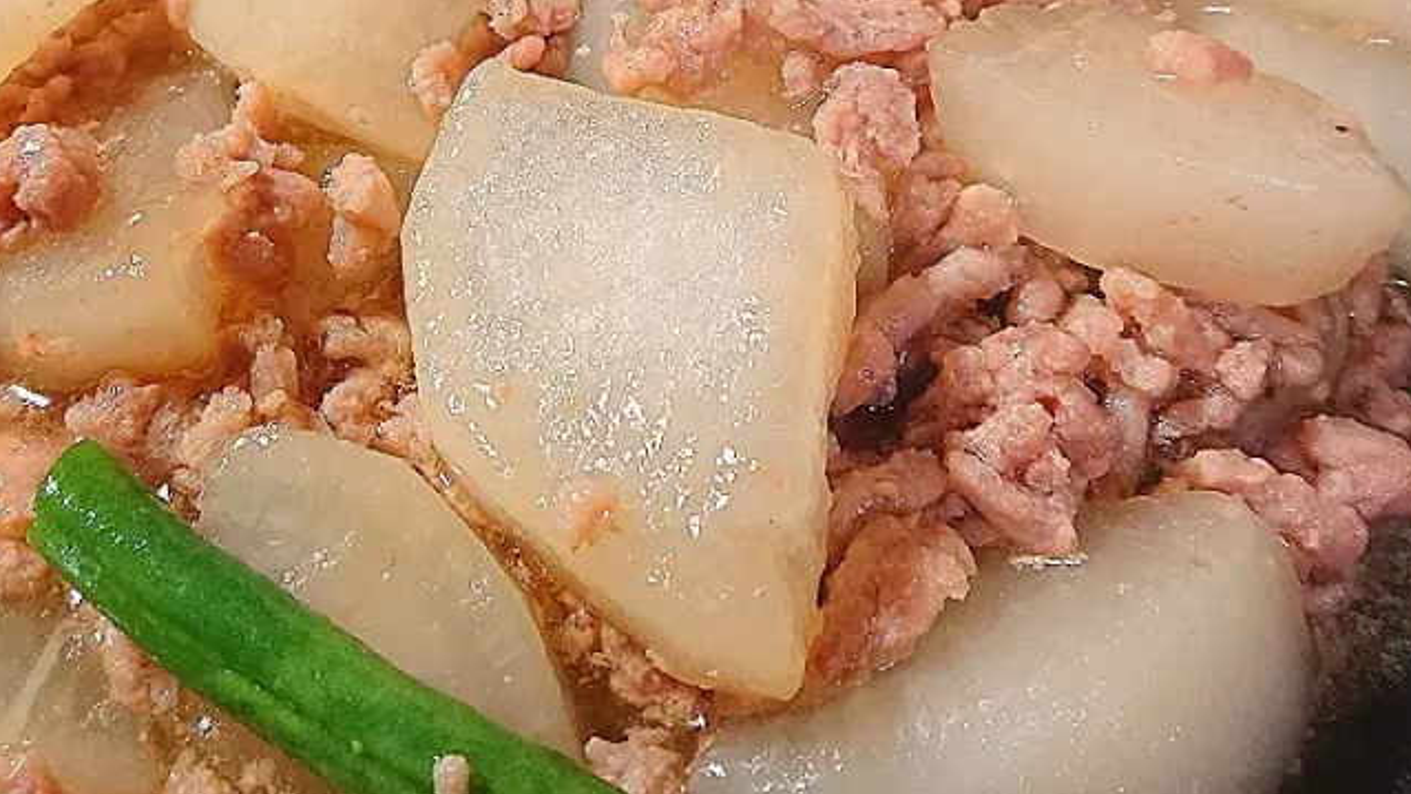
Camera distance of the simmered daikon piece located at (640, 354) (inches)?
Depth: 7.5 inches.
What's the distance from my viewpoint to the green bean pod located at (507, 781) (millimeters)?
Estimated at 180 millimeters.
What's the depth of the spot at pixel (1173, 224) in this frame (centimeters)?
Roughly 20.3 centimeters.
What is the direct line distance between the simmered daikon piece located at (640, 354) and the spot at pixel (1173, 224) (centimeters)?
Around 4.3 centimeters.
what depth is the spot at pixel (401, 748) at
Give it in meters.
Maybe 0.181 meters.
